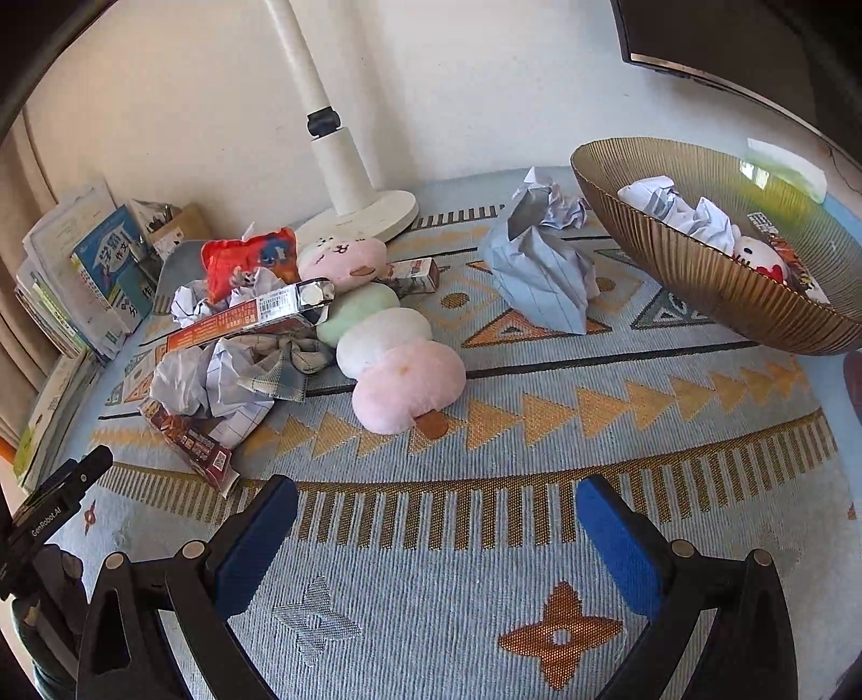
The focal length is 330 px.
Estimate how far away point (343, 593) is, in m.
0.12
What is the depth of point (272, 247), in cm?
23.0
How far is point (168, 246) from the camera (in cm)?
34.8
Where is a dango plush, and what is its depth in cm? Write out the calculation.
Pixel: (386, 334)
Opposite edges: (337, 361), (423, 315)
Size in the image = √((423 - 337)² + (361 - 315)²) = 98 px
Real size ≈ 5.2 cm
Depth = focal length × real size / size in the image = 330 × 5.2 / 98 = 17.5 cm
